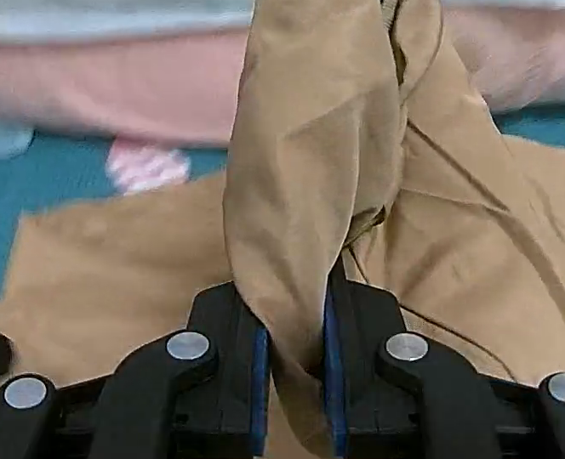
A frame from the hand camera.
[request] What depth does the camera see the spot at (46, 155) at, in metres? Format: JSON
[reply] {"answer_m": 0.509}
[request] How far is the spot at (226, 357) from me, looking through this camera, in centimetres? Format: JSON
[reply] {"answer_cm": 8.6}
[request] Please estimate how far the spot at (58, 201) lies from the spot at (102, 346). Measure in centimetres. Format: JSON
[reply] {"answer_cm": 17.6}
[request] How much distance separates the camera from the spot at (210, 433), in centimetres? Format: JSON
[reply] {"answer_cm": 7.1}
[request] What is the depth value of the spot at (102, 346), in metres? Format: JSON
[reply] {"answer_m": 0.361}
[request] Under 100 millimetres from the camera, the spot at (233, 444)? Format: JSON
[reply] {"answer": true}
